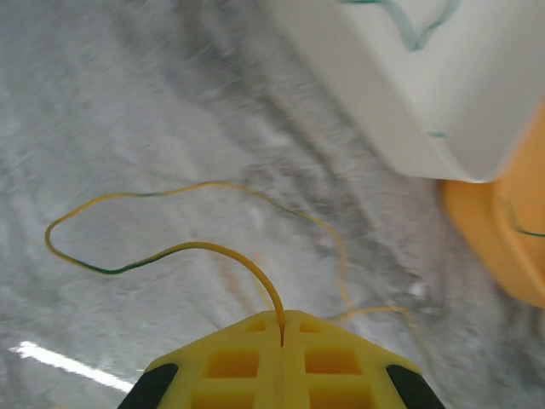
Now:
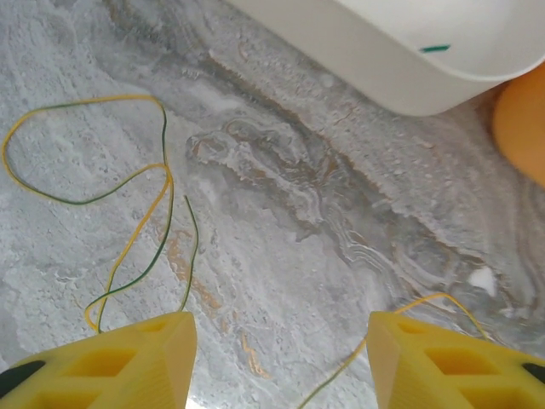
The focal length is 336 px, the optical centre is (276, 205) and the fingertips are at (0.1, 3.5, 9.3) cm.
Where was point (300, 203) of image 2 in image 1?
[320, 231]
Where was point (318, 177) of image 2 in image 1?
[335, 212]
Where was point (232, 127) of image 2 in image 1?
[279, 162]
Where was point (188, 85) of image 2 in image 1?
[248, 117]
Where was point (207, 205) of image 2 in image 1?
[254, 229]
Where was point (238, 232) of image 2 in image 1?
[275, 253]
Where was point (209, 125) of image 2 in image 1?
[262, 158]
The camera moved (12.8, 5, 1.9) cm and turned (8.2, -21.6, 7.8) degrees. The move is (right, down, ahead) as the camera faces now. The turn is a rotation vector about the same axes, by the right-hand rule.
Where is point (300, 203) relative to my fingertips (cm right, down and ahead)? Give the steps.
Same point in image 1: (320, 231)
Lens distortion: small
Corrected for the turn = (320, 231) rotated by (-8.2, 21.6, -7.8) degrees = (473, 271)
Disparity in x = 473 - 300 = 173 px
Pixels from centre = 473 - 276 = 197 px
Depth = (focal length * move right - pixels from centre * move ahead) / disparity = (336 * 12.8 - 197 * 1.9) / 173 = (4300.8 - 374.3) / 173 = 3926.5 / 173 = 22.7 cm
Right of the camera = (x - centre x) * depth / focal length = (300 - 276) * 22.7 / 336 = 1.6 cm
Down from the camera = (y - centre y) * depth / focal length = (203 - 205) * 22.7 / 336 = -0.1 cm
Offset = (right, down, depth) - fingertips = (1.6, -0.1, 22.7) - (0.1, 3.5, 9.3) = (1.5, -3.6, 13.4) cm
Would closing now pinch that exact spot? no
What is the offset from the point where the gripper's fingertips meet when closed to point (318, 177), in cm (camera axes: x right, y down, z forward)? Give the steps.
Same point in image 1: (335, 212)
Lens distortion: small
Corrected for the turn = (335, 212) rotated by (-8.2, 21.6, -7.8) degrees = (488, 247)
Disparity in x = 488 - 318 = 170 px
Pixels from centre = 488 - 276 = 212 px
Depth = (focal length * move right - pixels from centre * move ahead) / disparity = (336 * 12.8 - 212 * 1.9) / 170 = (4300.8 - 402.8) / 170 = 3898 / 170 = 22.9 cm
Right of the camera = (x - centre x) * depth / focal length = (318 - 276) * 22.9 / 336 = 2.9 cm
Down from the camera = (y - centre y) * depth / focal length = (177 - 205) * 22.9 / 336 = -1.9 cm
Offset = (right, down, depth) - fingertips = (2.9, -1.9, 22.9) - (0.1, 3.5, 9.3) = (2.8, -5.4, 13.6) cm
Would closing now pinch that exact spot? no
